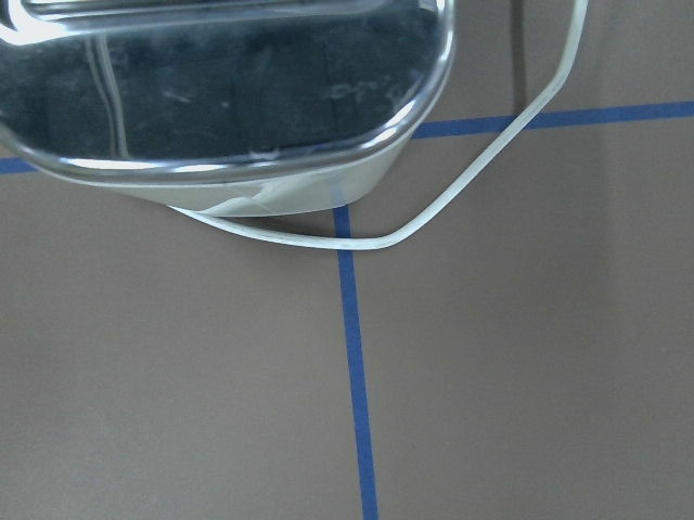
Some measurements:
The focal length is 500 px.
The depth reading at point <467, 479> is 343 millimetres.
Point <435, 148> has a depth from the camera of 334 millimetres.
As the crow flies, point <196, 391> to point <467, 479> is 193 millimetres.
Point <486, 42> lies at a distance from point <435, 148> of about 78 millimetres.
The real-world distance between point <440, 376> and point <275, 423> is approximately 116 millimetres.
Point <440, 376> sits 340 millimetres from the camera.
